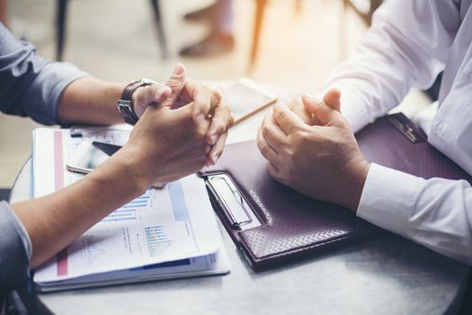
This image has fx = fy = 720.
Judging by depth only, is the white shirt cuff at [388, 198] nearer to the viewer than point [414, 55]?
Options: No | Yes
Yes
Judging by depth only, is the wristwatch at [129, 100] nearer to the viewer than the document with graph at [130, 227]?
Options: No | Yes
No
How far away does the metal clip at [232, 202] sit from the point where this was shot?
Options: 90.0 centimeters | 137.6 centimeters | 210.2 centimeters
90.0 centimeters
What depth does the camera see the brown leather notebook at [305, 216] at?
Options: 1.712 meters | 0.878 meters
0.878 meters
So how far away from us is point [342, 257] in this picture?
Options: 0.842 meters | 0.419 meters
0.842 meters
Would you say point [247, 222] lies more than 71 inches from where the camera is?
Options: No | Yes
No
